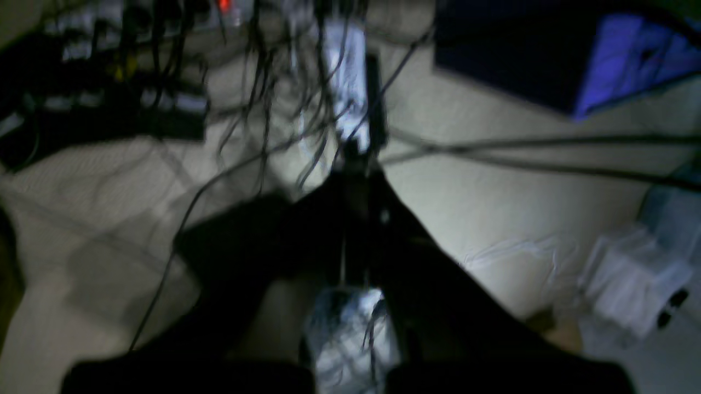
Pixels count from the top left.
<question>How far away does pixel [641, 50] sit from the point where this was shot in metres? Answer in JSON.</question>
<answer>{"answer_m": 0.13}</answer>
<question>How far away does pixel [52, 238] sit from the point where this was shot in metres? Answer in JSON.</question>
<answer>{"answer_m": 0.46}</answer>
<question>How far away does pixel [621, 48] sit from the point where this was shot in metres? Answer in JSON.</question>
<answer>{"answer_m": 0.13}</answer>
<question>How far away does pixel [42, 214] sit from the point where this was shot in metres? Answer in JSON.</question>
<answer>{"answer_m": 0.44}</answer>
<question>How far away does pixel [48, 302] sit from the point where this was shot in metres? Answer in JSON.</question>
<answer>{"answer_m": 0.50}</answer>
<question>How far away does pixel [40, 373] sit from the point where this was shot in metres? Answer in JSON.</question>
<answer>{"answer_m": 0.57}</answer>
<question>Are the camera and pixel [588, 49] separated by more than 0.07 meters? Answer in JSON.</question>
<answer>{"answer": true}</answer>
